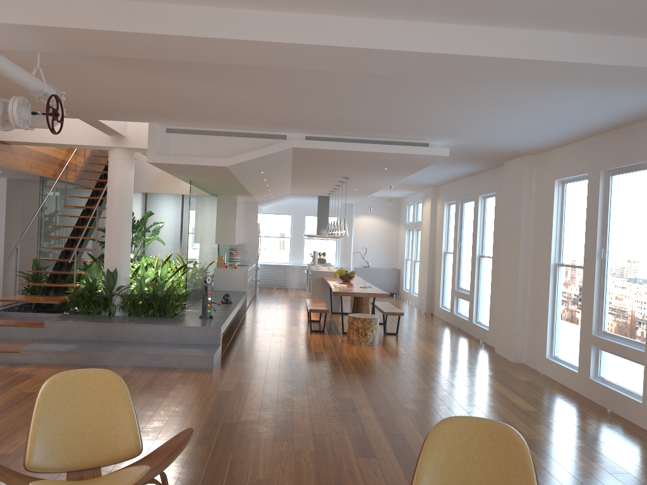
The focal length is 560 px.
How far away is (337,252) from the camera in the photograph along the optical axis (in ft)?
53.9

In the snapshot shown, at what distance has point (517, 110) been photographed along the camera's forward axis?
16.1ft

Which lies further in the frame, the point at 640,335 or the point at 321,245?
the point at 321,245

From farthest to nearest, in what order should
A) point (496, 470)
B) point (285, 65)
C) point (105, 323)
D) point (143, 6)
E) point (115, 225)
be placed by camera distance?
point (115, 225)
point (105, 323)
point (285, 65)
point (143, 6)
point (496, 470)

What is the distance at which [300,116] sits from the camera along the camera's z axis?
218 inches

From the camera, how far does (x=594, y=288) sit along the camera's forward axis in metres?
5.72

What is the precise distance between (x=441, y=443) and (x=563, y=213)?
16.1 feet

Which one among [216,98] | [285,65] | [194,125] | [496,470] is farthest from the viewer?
[194,125]

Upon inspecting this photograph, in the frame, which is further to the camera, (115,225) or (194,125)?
(115,225)

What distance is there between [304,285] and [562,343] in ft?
33.7

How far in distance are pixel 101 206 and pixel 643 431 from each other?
829cm

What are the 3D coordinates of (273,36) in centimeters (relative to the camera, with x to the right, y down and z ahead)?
(-28, -117, 320)

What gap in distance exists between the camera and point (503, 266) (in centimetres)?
780

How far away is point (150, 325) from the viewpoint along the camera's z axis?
676 cm

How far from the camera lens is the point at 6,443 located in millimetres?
3874

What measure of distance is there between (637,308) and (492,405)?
1.60 m

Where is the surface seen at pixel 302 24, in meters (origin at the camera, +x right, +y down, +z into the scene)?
(-0.12, -1.25, 3.21)

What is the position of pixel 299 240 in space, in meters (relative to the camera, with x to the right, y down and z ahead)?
(-0.71, -0.05, 16.28)

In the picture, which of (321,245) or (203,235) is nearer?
(203,235)

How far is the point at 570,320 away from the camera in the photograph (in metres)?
6.32

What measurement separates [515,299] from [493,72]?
4.45m

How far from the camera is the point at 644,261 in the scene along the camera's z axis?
5054mm

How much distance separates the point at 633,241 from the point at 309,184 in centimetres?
641
